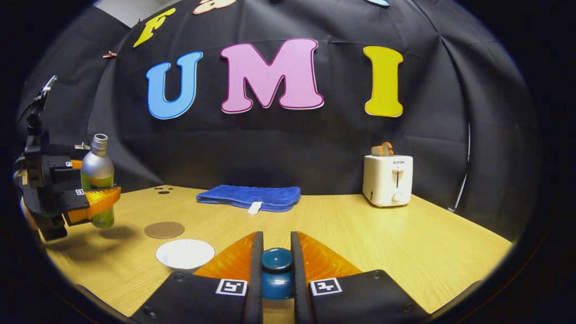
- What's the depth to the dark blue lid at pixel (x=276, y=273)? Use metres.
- 0.091 m
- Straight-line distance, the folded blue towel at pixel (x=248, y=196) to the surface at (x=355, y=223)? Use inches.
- 14.4 in
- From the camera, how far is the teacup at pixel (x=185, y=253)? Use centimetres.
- 18.0 cm
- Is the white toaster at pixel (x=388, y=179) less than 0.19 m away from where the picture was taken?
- no
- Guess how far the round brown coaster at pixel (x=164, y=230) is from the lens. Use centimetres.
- 29.7 cm
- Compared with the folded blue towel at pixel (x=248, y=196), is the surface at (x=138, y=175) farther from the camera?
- yes
